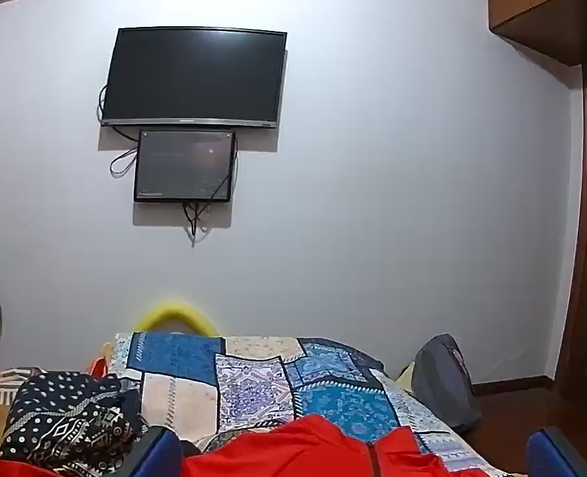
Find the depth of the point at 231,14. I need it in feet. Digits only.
5.2
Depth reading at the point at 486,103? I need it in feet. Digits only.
6.1
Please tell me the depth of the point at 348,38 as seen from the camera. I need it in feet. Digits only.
5.6
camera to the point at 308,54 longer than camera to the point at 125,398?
Yes
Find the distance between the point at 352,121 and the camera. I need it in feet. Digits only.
5.7
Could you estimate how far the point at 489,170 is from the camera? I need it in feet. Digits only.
6.2
